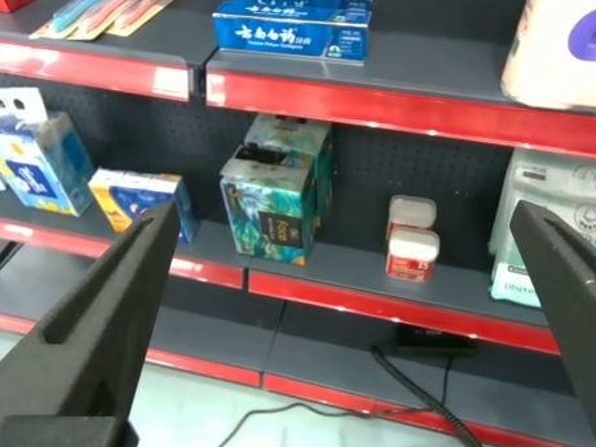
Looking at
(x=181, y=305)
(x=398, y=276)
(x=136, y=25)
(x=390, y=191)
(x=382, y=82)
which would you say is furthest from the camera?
(x=181, y=305)

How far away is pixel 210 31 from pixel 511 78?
14.30 inches

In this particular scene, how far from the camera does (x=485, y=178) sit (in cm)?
85.6

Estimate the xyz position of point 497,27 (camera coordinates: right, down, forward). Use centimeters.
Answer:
(26.7, -26.2, 57.5)

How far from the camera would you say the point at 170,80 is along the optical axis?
0.521m

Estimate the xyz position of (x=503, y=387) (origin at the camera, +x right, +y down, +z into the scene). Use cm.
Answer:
(49.1, 39.2, 100.6)

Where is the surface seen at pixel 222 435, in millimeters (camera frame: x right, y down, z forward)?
(-174, 496, 1013)

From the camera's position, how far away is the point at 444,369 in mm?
1027

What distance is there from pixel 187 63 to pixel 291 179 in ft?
0.753

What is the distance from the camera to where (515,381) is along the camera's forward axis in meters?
1.017

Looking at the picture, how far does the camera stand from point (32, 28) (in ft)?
1.852

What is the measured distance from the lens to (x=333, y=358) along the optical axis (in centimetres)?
102.5

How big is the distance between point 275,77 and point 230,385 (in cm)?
81.9

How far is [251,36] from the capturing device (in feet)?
1.691

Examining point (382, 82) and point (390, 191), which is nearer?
point (382, 82)

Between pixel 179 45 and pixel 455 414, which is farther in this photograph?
pixel 455 414

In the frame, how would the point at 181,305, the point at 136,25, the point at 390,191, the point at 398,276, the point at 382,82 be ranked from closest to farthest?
1. the point at 382,82
2. the point at 136,25
3. the point at 398,276
4. the point at 390,191
5. the point at 181,305

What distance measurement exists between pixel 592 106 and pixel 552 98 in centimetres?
4.1

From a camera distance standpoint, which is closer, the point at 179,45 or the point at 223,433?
the point at 179,45

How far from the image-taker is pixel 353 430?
1022mm

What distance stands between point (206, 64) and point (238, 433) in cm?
85.7

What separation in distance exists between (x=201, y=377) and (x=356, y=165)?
2.096 ft

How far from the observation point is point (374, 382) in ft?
3.264
